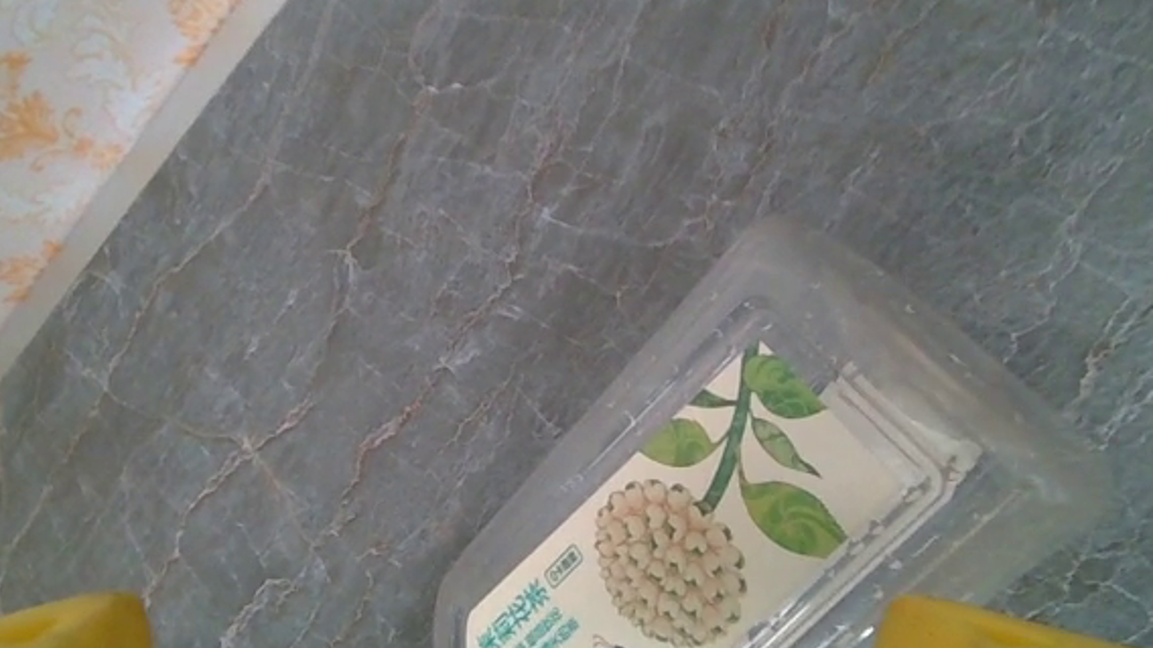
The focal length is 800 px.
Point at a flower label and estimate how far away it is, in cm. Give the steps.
Location: (727, 565)
Edge pixels: (593, 493), (738, 647)
Size in the image = sqrt((738 - 593)**2 + (647 - 493)**2) = 212 px
True size ~ 2.9 cm
Depth = focal length * true size / size in the image = 800 * 2.9 / 212 = 10.9 cm
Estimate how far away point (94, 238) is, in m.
0.307
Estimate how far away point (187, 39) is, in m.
0.288
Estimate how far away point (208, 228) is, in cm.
26.4
